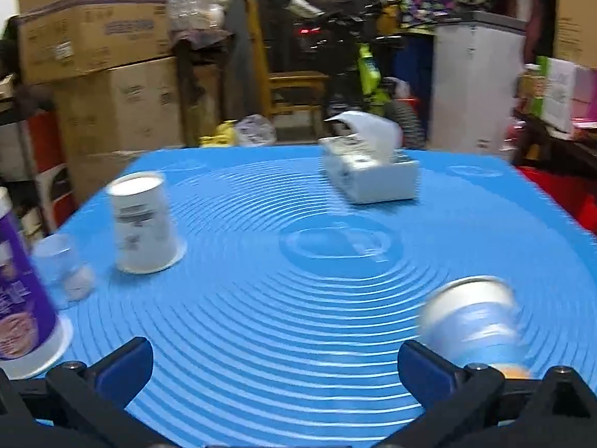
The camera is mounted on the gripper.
camera range to the white cup at <143, 223> (cm): 32
real length of the white cup at <143, 223> (cm): 9
more distant: the blue ringed mat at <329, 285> or the purple cup at <1, 296>: blue ringed mat
sensor-to-tissue box distance (cm): 43
